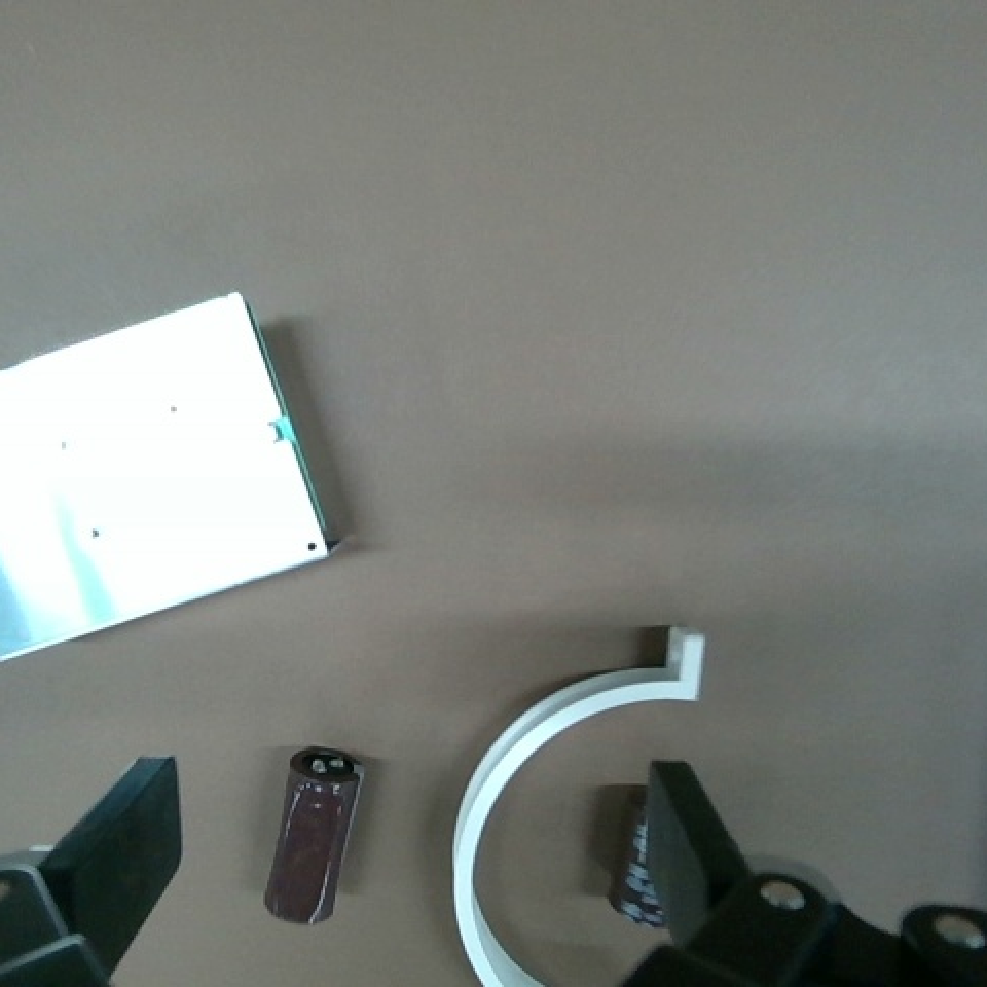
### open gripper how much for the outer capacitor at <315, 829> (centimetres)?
I'd estimate 2.7 cm.

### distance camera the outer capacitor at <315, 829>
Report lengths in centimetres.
Maybe 31.4 cm.

